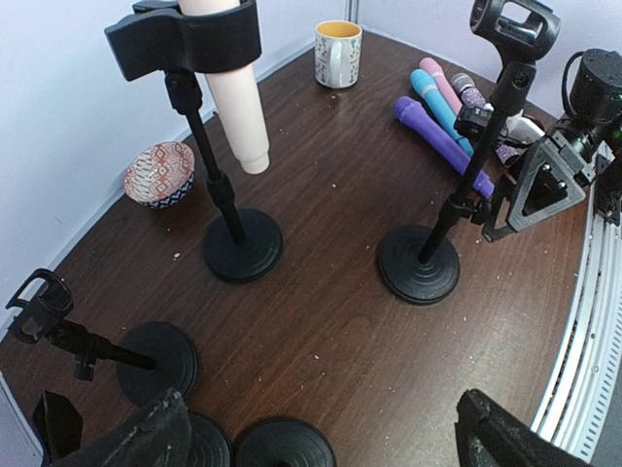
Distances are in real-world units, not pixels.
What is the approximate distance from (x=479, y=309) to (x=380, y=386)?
166 mm

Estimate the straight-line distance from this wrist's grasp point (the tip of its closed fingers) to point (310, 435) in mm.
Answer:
266

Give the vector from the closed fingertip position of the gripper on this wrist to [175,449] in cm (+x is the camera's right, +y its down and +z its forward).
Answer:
(-4.6, 1.1, -1.1)

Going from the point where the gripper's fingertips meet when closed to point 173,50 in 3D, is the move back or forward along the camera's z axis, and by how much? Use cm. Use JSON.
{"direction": "forward", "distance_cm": 7.0}

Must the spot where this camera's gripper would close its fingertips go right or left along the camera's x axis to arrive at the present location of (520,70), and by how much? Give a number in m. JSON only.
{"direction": "right", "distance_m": 0.123}

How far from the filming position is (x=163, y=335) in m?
0.361

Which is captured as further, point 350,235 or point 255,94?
point 350,235

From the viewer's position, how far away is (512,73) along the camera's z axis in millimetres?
163

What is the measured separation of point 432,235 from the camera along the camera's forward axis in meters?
0.353

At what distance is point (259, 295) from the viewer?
40.5 centimetres

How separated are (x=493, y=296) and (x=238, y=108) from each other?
387mm

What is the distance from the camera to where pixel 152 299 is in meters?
0.400

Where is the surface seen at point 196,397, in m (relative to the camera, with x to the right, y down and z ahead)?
(-0.146, 0.182, 0.341)

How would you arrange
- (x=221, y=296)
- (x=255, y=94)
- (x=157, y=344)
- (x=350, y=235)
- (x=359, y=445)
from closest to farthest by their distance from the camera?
(x=255, y=94) < (x=359, y=445) < (x=157, y=344) < (x=221, y=296) < (x=350, y=235)

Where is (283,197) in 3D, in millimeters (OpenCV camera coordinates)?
(-54, -67, 478)

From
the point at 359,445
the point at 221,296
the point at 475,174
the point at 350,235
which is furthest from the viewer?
the point at 350,235

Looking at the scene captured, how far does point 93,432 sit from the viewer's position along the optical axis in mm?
307

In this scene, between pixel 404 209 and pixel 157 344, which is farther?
pixel 404 209

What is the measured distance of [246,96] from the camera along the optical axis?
20.4 cm

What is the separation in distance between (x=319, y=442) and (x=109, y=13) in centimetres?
61.1

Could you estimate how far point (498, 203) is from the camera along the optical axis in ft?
0.998

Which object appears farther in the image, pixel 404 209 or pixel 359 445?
pixel 404 209

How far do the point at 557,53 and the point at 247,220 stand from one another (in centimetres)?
76.8

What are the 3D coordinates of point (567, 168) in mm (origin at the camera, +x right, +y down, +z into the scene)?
(215, -65, 224)

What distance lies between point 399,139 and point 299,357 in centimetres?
39.2

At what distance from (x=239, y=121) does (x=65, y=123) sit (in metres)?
0.353

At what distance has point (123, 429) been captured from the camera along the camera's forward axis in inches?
2.52
